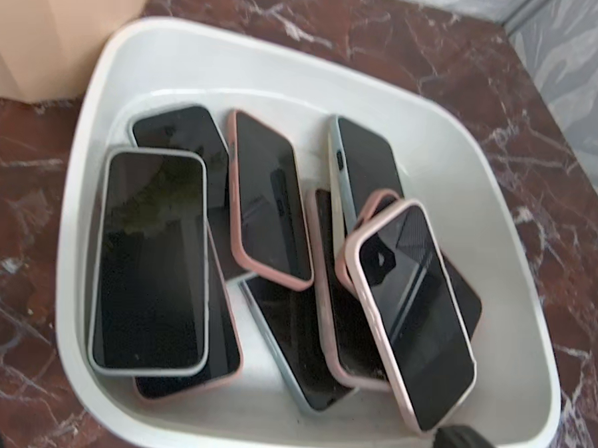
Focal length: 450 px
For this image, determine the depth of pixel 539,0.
79.9 cm
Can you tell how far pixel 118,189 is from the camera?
29.8 cm
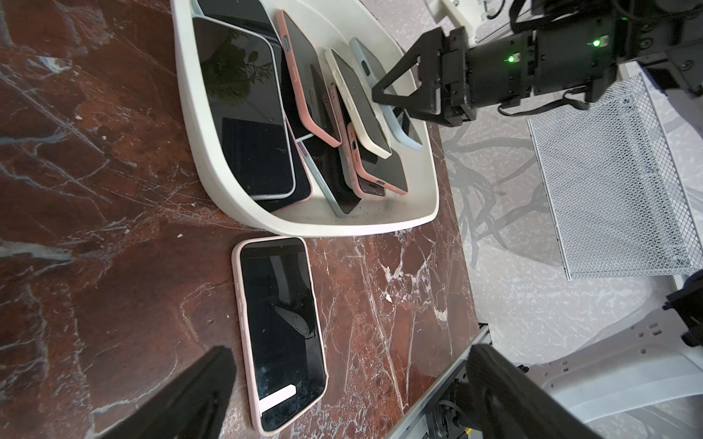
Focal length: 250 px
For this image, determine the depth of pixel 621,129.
52.3 cm
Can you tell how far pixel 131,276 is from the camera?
16.3 cm
